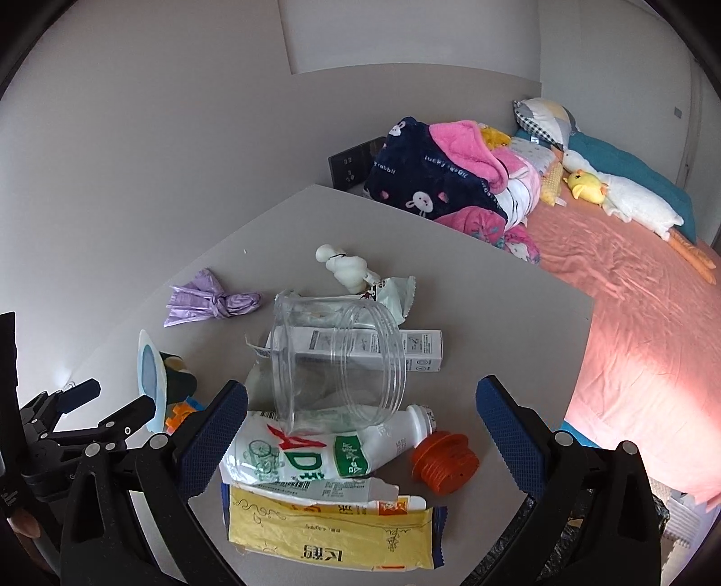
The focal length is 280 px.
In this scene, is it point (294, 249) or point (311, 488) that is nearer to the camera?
point (311, 488)

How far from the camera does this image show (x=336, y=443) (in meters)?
0.153

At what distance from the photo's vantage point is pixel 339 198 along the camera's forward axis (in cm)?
43.3

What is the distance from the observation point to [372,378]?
21.4 centimetres

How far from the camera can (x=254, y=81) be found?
0.290 m

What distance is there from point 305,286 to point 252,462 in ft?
0.665

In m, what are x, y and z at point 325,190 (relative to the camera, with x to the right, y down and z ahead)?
(-0.063, -0.198, 0.459)

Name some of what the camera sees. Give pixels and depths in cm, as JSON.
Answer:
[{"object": "yellow wrapper", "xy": [331, 534], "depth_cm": 11.8}]

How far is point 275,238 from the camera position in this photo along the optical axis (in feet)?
1.234

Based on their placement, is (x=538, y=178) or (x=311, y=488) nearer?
(x=311, y=488)

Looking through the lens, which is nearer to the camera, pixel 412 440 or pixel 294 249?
pixel 412 440

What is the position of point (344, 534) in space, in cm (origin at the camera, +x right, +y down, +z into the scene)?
(-0.9, 13.4, 11.8)

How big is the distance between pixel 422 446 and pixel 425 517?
4.8 cm

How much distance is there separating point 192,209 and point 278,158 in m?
0.165

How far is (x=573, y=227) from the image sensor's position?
2.502 feet

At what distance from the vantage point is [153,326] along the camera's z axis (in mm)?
292

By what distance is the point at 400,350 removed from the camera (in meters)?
0.214

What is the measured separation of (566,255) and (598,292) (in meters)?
0.158
